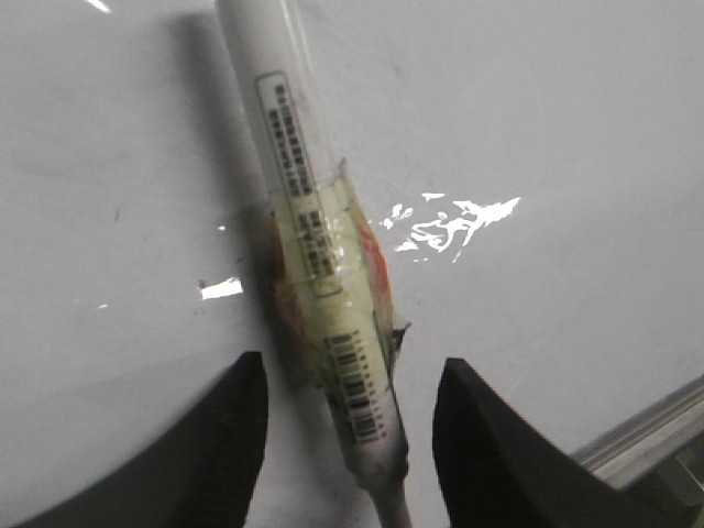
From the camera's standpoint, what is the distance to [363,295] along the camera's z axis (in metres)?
0.105

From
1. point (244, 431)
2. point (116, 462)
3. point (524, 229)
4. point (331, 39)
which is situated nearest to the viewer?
point (244, 431)

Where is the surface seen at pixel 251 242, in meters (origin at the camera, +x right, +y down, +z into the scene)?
(-0.023, 0.000, 0.122)

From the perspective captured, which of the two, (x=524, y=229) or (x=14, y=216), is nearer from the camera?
(x=14, y=216)

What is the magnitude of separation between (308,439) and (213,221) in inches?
2.21

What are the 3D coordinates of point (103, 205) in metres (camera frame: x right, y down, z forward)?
(-0.050, -0.007, 0.110)

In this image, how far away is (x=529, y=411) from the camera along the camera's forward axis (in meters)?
0.161

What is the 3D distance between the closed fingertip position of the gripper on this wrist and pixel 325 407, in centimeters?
1.8

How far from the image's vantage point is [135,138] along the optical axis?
0.112 metres

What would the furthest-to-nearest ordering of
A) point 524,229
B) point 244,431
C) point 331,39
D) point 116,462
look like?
point 524,229 > point 331,39 > point 116,462 > point 244,431

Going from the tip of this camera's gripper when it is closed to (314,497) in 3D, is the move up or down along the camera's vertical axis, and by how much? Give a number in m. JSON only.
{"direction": "down", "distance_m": 0.028}

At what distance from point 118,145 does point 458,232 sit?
0.087 m

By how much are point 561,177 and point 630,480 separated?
0.330 feet

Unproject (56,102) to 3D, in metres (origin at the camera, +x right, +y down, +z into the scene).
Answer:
(-0.057, -0.027, 0.106)

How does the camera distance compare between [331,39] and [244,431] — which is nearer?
[244,431]

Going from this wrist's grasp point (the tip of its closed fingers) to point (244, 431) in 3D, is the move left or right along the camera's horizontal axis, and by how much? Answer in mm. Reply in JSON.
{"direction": "left", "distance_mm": 17}

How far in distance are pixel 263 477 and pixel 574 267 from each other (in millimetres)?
110

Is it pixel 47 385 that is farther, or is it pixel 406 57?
pixel 406 57

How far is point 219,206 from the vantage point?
11.9 centimetres

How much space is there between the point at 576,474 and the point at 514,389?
0.086 metres

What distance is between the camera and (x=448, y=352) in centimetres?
14.8

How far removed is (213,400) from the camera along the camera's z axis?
0.090m

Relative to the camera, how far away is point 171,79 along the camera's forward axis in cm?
11.5

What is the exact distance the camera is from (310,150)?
10.1 cm

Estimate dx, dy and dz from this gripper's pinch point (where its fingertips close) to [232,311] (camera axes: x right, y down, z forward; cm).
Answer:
(-2.6, -1.7, 0.5)

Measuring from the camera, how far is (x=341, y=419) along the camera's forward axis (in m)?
0.108

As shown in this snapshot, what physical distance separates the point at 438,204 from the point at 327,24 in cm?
5.3
